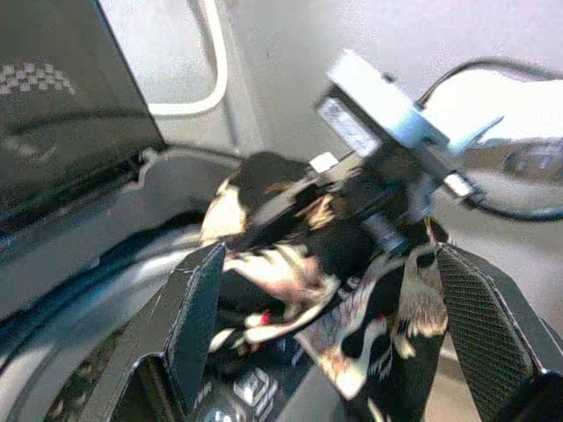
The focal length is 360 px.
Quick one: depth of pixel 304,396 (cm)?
Looks like 22.0 centimeters.
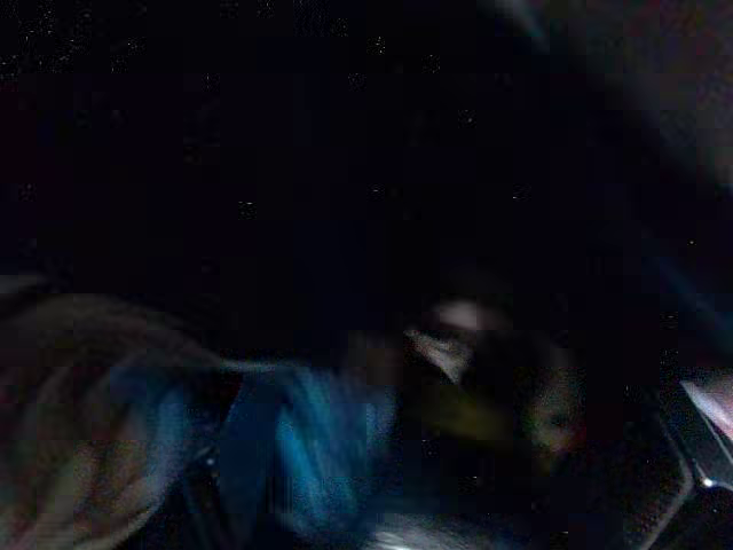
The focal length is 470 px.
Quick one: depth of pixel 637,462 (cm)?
Looks like 7.4 centimeters.
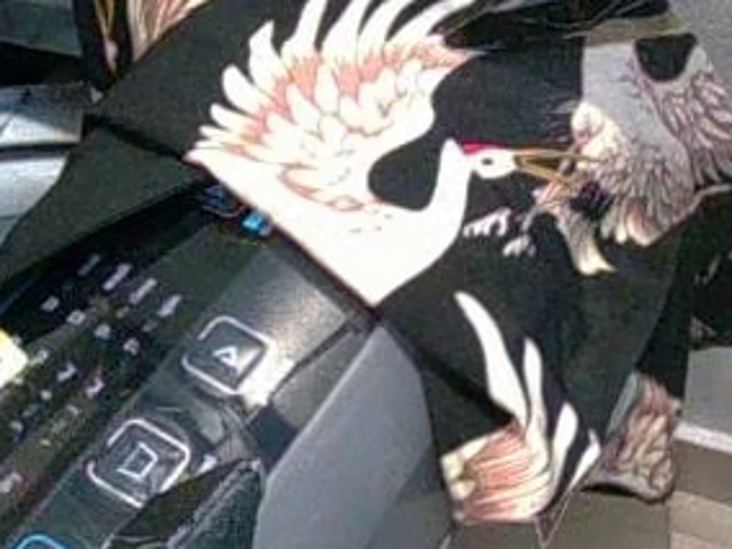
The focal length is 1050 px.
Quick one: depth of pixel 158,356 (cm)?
Looks like 24.1 centimeters.
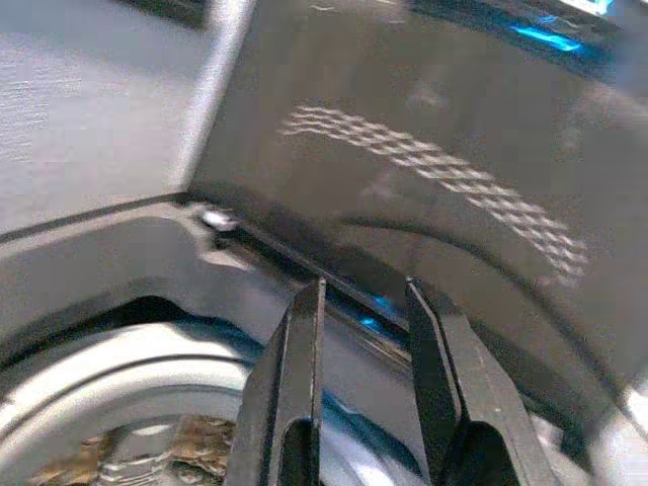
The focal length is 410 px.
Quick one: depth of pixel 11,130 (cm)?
Looks like 38.1 centimeters.
